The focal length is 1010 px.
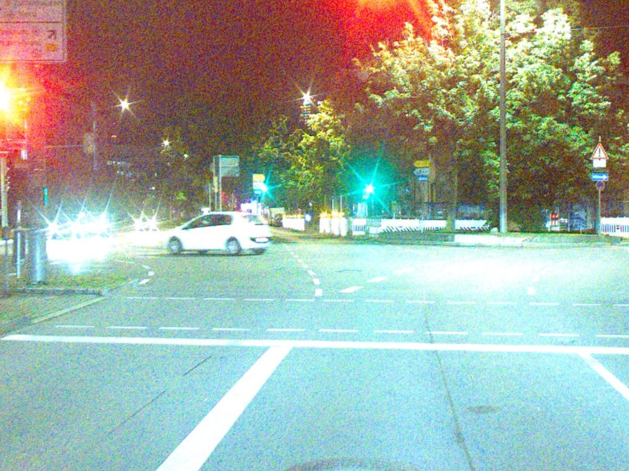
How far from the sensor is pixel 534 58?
167ft

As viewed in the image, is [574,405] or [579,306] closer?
[574,405]

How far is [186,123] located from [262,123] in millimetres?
5212

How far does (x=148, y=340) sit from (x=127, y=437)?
5146mm

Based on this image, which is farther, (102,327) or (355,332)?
(102,327)

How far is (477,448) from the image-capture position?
663cm

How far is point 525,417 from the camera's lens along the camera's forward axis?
7.57m

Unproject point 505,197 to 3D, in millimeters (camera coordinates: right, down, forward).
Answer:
(8522, -1622, 44512)

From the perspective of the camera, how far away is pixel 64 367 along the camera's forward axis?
33.2 ft

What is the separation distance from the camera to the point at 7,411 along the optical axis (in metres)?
7.95

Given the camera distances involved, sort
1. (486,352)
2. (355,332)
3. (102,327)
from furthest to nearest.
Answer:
(102,327)
(355,332)
(486,352)

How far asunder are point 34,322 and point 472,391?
721cm

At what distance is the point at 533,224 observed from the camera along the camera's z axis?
171 feet

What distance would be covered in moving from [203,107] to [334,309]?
51783 millimetres

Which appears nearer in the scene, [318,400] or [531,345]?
[318,400]

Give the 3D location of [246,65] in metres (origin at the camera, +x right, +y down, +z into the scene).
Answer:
(-4.50, -10.79, 67.64)

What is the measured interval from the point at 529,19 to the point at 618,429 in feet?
146

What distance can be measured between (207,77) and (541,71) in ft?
89.1

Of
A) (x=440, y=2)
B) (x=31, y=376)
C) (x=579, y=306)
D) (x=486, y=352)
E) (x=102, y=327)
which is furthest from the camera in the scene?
(x=440, y=2)

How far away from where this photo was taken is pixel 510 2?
49.6 metres

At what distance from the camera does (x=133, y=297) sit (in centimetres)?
1846

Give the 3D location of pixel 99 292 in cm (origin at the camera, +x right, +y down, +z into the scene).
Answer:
(-374, 94, 1818)

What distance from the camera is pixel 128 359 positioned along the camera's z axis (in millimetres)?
10817
